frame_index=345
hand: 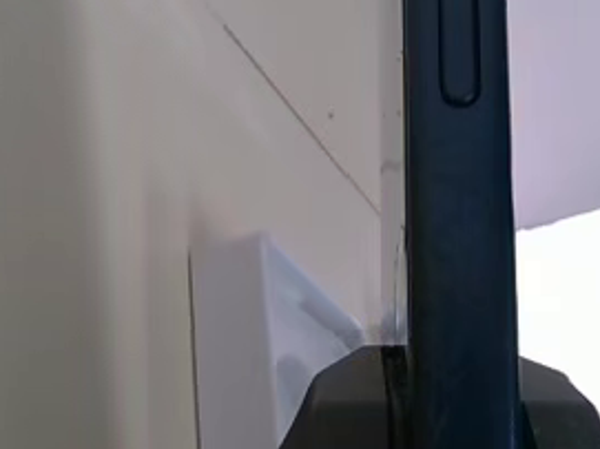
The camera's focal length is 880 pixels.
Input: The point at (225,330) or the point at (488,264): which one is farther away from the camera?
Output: the point at (225,330)
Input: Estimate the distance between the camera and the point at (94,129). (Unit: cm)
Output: 21.8 cm
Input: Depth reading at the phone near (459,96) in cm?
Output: 7.4 cm
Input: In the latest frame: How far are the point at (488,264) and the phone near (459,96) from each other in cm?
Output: 1.5 cm
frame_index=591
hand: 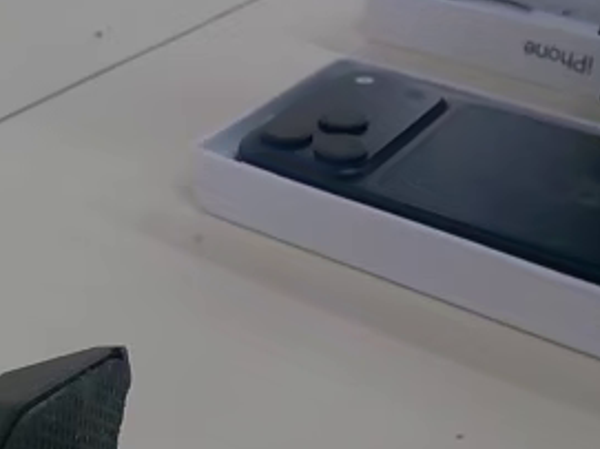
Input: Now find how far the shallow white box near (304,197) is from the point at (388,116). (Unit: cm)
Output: 4.9 cm
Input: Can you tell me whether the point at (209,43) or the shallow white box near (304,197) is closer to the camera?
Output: the shallow white box near (304,197)
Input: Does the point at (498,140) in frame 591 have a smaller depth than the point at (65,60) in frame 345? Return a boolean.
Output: false
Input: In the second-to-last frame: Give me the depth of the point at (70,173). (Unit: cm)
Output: 20.2 cm
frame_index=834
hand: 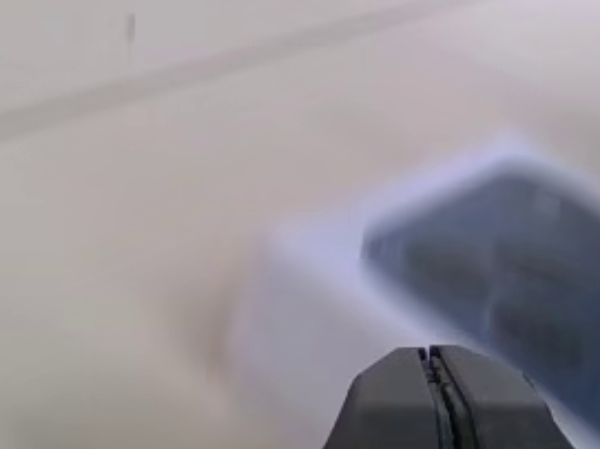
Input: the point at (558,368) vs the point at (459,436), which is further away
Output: the point at (558,368)
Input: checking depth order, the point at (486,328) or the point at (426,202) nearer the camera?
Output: the point at (486,328)
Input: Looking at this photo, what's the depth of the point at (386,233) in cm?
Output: 16.1 cm
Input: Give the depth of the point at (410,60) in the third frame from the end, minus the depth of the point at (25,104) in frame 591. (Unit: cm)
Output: -26.3 cm
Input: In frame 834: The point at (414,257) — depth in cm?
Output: 15.6 cm
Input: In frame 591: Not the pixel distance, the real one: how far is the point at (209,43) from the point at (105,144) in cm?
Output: 10.4 cm
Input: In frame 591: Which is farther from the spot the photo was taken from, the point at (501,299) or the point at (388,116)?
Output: the point at (388,116)
